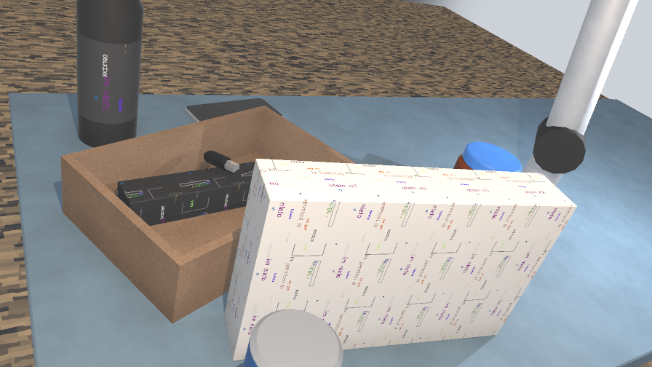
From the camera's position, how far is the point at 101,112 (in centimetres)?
66.9

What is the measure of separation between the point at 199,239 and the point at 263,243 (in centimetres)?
21.6

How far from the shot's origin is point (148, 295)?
507 mm

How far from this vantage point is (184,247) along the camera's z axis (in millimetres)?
578

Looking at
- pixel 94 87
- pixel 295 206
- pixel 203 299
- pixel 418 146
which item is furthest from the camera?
pixel 418 146

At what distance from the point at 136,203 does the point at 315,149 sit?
25.0cm

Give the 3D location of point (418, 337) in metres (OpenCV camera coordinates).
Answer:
(0.097, 0.161, 0.544)

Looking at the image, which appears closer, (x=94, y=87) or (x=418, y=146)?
(x=94, y=87)

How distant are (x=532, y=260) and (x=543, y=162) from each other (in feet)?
0.831

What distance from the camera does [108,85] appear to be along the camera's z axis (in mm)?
651

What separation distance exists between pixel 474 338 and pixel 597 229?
410mm

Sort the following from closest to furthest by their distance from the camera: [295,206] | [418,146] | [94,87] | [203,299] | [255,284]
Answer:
[295,206] → [255,284] → [203,299] → [94,87] → [418,146]

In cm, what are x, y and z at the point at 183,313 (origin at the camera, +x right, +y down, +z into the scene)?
(-13.7, 12.5, 49.9)

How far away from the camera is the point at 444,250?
0.471m

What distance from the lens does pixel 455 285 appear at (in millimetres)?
508

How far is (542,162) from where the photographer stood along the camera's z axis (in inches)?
28.74

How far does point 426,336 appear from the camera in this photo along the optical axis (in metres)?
0.547

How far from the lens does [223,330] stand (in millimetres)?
500

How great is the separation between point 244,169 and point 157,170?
0.107m

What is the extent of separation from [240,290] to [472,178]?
0.236 meters

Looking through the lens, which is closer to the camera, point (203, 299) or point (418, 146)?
point (203, 299)

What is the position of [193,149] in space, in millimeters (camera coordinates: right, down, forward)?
(-173, -44, 676)
